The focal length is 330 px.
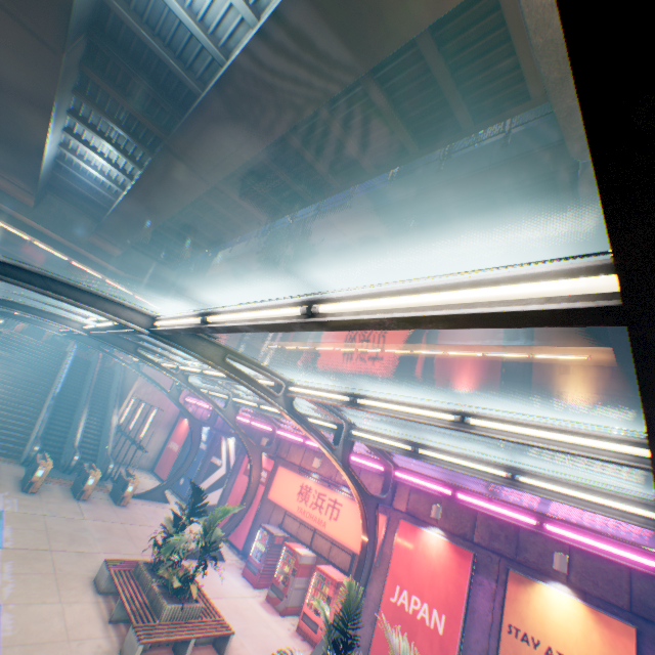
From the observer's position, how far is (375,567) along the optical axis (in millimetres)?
11711

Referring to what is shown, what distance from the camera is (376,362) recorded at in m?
58.8

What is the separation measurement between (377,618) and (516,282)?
13224 mm

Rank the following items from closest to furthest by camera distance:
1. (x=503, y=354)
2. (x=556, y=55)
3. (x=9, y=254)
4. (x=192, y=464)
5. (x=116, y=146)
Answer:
(x=556, y=55)
(x=116, y=146)
(x=503, y=354)
(x=192, y=464)
(x=9, y=254)

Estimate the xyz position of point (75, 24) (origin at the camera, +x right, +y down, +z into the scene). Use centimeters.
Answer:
(-712, -856, 924)

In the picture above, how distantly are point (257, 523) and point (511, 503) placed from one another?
39.1 feet

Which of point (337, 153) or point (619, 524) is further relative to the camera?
point (337, 153)

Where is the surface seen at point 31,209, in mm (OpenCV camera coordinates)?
(-19691, -7856, 21766)

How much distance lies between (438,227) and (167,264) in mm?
23262

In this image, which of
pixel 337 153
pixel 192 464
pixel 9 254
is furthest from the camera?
pixel 9 254

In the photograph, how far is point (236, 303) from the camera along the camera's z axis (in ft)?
95.6

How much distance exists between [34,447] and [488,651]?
21.9m

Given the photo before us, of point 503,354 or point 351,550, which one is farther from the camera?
point 503,354

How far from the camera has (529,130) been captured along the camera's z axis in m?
11.1

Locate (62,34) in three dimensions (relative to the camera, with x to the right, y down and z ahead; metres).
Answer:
(-7.58, -8.40, 9.38)

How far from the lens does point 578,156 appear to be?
7.73 metres

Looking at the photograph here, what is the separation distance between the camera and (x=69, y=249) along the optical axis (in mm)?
24234

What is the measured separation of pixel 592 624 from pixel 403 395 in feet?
102

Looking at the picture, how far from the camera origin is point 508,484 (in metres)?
6.81

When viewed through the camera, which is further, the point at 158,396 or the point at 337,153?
the point at 158,396

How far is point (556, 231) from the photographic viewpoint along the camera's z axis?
1173 cm

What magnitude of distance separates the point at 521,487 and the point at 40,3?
16863mm

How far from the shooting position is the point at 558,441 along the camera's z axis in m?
4.39
